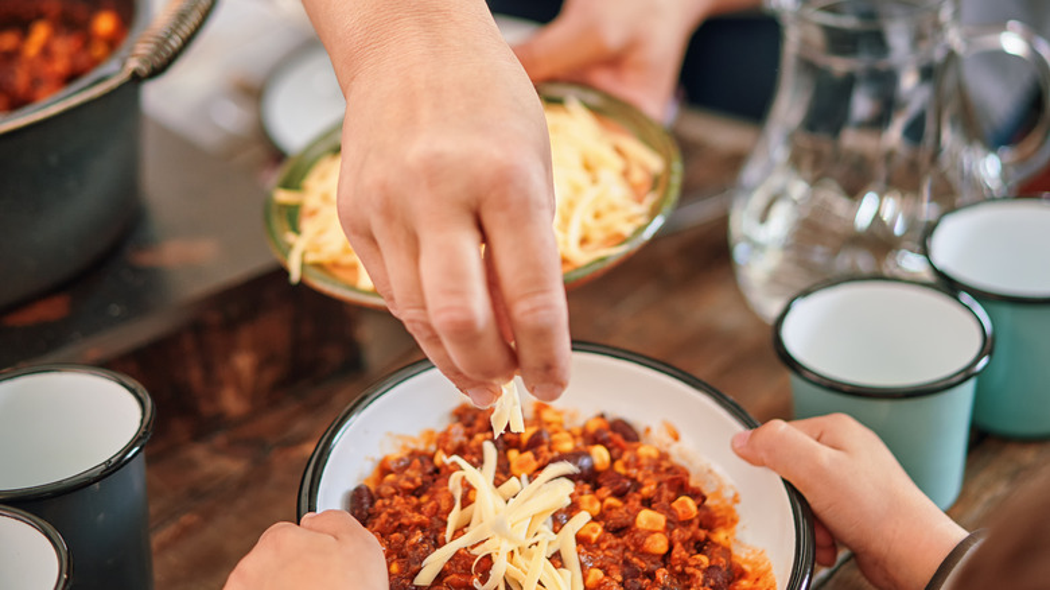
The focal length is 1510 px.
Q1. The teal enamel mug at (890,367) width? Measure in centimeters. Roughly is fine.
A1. Around 9 centimeters across.

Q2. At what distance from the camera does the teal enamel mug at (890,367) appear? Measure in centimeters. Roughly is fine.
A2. It's about 63 centimeters away.

